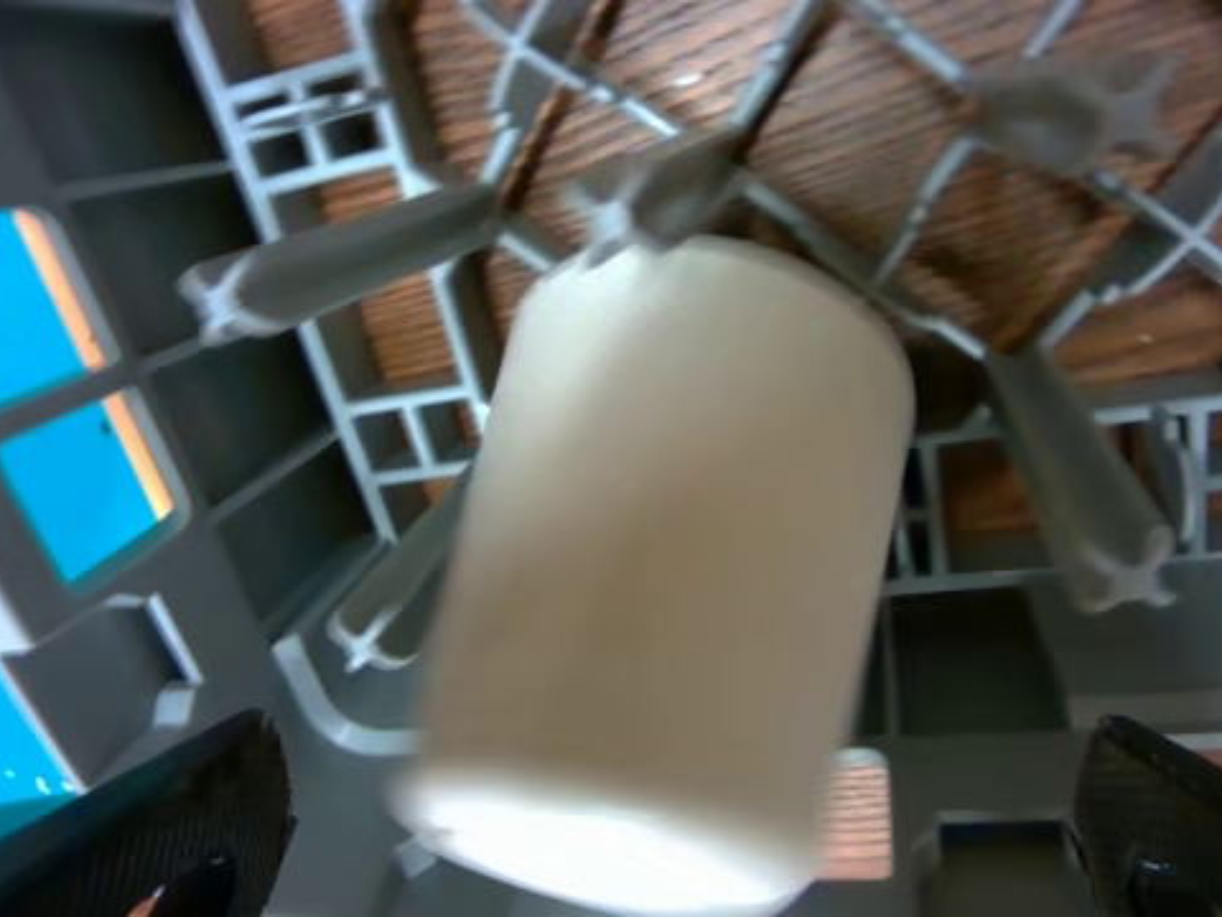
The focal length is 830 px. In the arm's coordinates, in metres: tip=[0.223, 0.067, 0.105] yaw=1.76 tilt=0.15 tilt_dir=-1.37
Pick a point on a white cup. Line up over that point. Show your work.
White cup: pixel (665, 533)
Where the gripper would land: (684, 732)
Error right in the image ≈ -0.005 m
Error up in the image ≈ 0.016 m
Image right, in the arm's axes = (cos(yaw), sin(yaw)) = (cos(1.76), sin(1.76)) = (-0.188, 0.982)
Image up, in the arm's axes = (-sin(yaw), cos(yaw)) = (-0.982, -0.188)
Move = error right · image right + error up · image up = -0.005 · (-0.188, 0.982) + 0.016 · (-0.982, -0.188) = (-0.015, -0.008) m
Goal = tip + move = (0.223, 0.067) + (-0.015, -0.008) = (0.208, 0.059) m
Distance to move = √((-0.015)² + (-0.008)²) = 0.017 m
Lined up before the move (within 0.02 m)? 0.017 < 0.02, so yes
